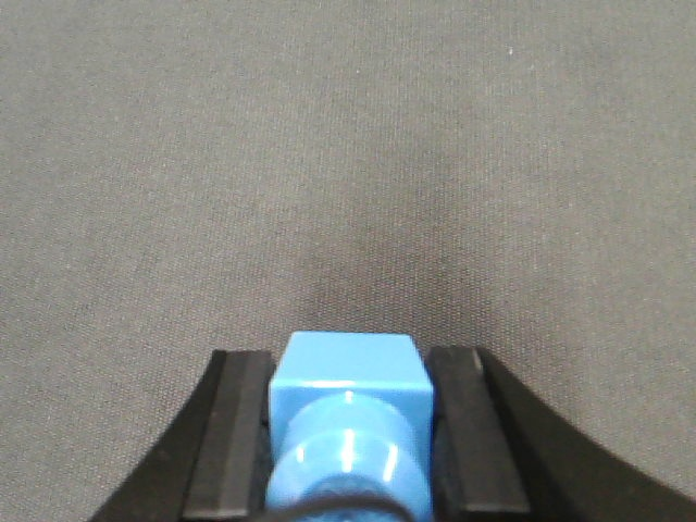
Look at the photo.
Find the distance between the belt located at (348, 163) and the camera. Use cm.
30.6 cm
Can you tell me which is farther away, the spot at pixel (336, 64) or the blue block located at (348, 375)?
the spot at pixel (336, 64)
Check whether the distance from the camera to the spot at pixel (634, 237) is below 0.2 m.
no
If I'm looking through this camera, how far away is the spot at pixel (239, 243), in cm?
29.3 cm
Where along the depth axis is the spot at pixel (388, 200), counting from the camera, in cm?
29.7 cm
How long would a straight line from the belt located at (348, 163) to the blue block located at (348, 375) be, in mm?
223 mm
